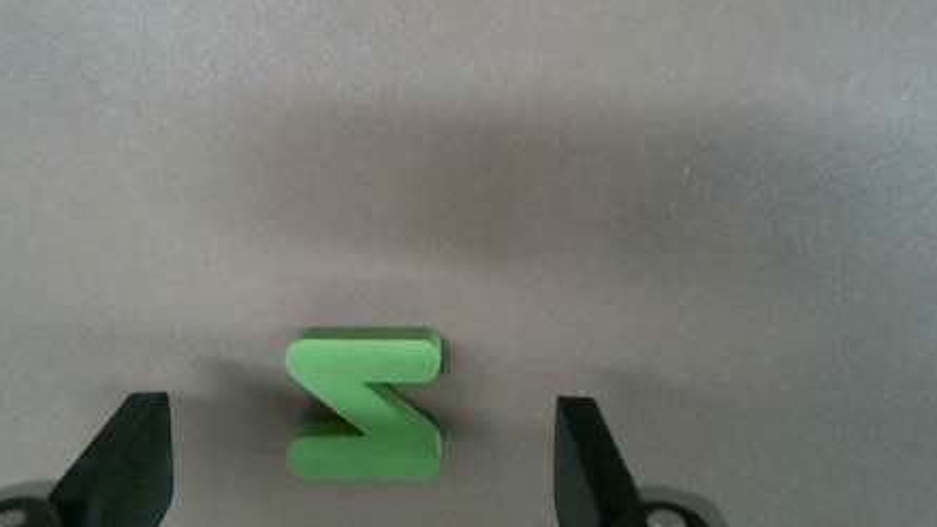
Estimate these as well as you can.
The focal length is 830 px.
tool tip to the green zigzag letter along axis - 8mm
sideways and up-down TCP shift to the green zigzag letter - 3mm to the right, then 0mm up
